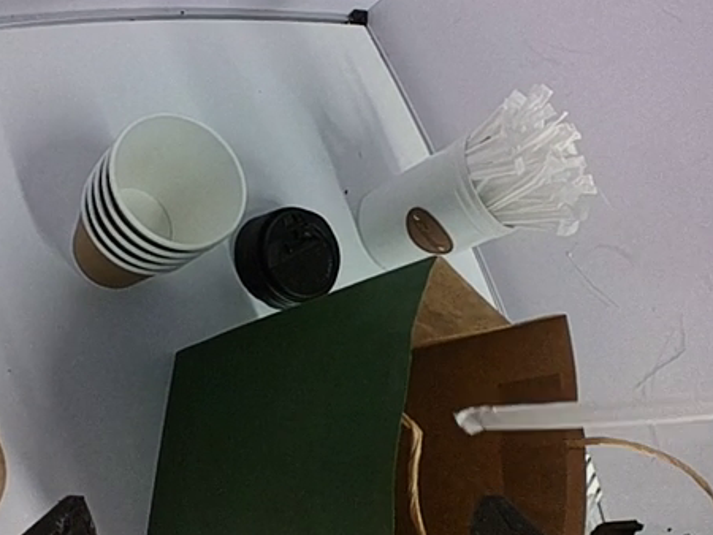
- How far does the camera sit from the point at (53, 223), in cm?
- It's 36.7 centimetres away.
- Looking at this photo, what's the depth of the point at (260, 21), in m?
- The point at (260, 21) sits about 0.593 metres away.
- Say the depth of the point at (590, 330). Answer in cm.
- The camera is 68.8 centimetres from the point at (590, 330).
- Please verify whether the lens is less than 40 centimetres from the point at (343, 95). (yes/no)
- no
